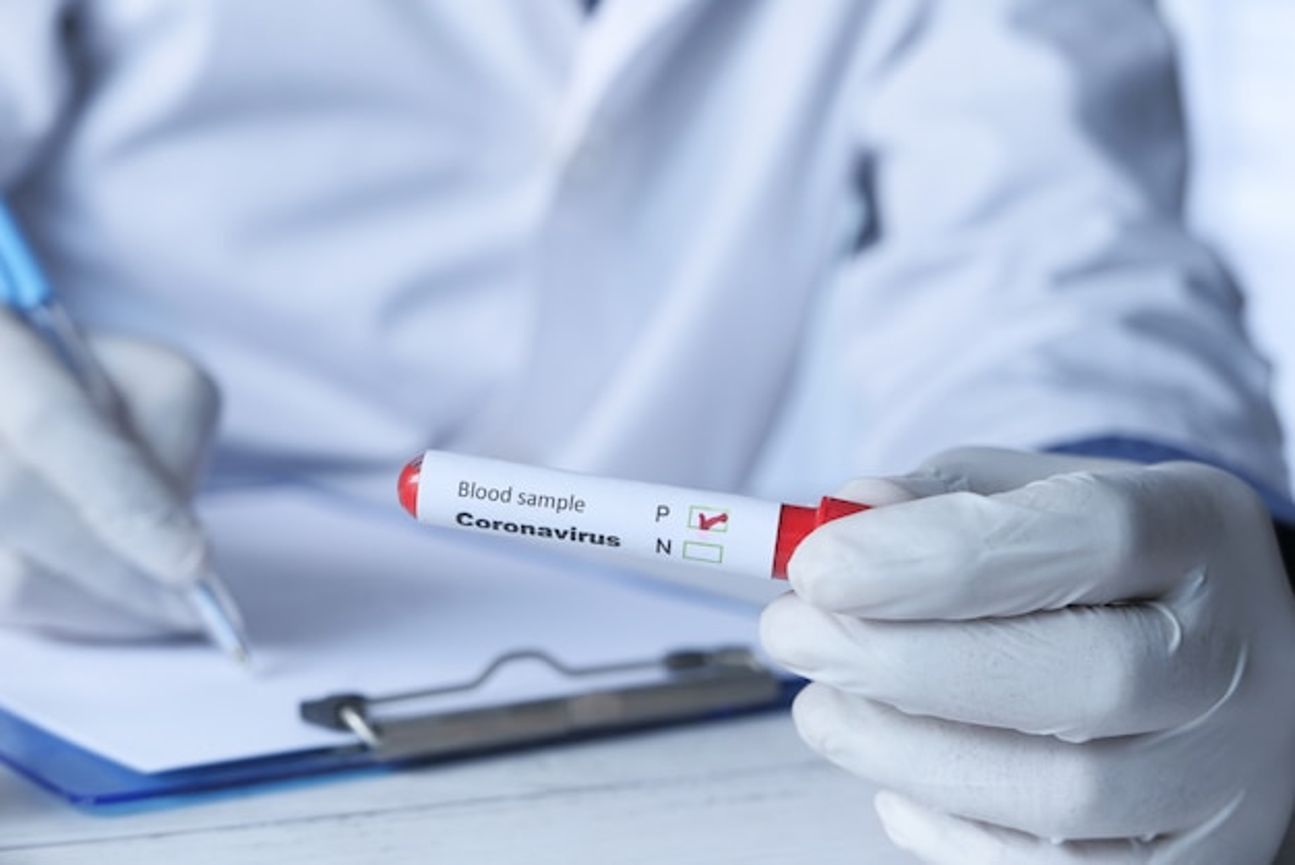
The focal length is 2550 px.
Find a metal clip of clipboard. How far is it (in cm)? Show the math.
Pixel: (553, 714)
Endpoints: (305, 719), (780, 681)
Size in the image = sqrt((780 - 305)^2 + (719 - 681)^2) = 477 px
True size ≈ 10.3 cm
Distance = focal length * true size / size in the image = 2550 * 10.3 / 477 = 55.1 cm
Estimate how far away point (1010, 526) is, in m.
0.465
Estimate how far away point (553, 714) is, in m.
0.547
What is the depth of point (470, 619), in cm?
61.6
